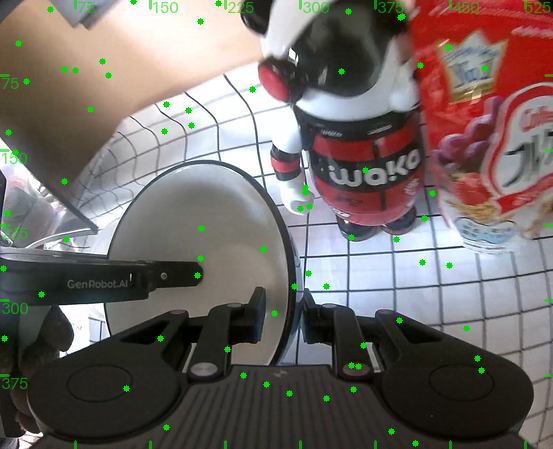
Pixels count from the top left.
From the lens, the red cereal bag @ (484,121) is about 98 mm away.
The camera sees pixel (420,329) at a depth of 70 mm.
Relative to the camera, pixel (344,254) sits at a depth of 269 mm.
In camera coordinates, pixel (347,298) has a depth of 247 mm.
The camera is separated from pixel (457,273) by 212 mm.
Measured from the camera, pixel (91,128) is 291 mm away.
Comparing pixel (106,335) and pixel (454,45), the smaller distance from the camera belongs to pixel (454,45).
